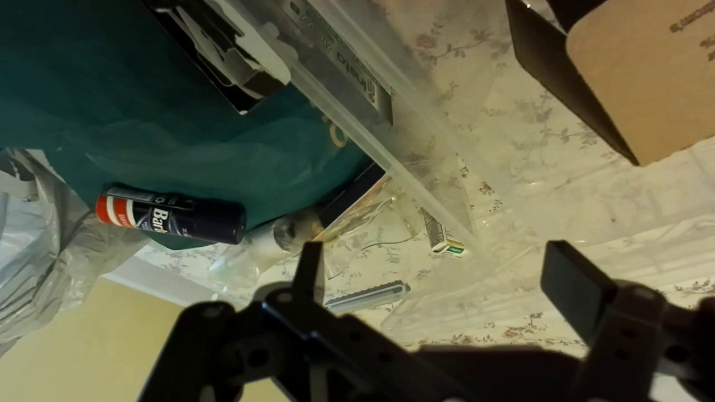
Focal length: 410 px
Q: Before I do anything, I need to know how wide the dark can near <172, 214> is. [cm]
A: Approximately 3.6 centimetres.
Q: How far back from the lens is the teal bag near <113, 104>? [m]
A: Approximately 0.270 metres.
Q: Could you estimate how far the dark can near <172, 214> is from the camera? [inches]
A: Approximately 14.4 inches.
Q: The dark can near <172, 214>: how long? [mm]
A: Approximately 129 millimetres.
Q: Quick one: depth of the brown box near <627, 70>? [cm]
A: Approximately 22.7 centimetres.
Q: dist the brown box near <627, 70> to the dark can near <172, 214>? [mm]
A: Approximately 354 millimetres.
